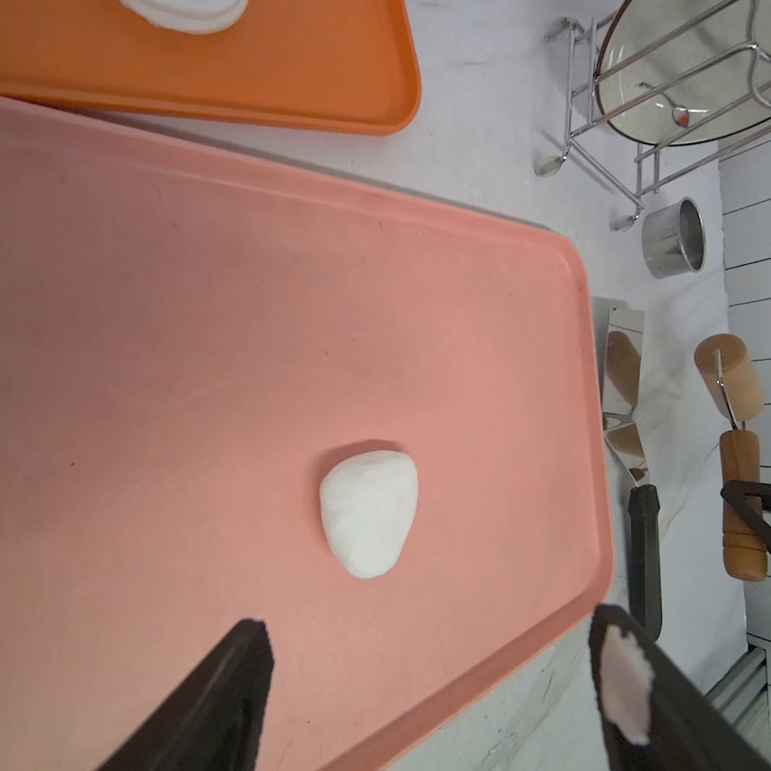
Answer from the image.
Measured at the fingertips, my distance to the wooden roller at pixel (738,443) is 0.398 meters.
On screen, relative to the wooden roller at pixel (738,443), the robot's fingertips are lower.
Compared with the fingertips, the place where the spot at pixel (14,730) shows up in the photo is lower.
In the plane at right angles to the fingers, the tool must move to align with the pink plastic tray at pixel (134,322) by 0.105 meters left and 0.031 meters up.
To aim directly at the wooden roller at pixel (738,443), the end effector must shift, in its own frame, down.
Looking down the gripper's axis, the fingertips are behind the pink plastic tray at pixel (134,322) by 0.101 meters.
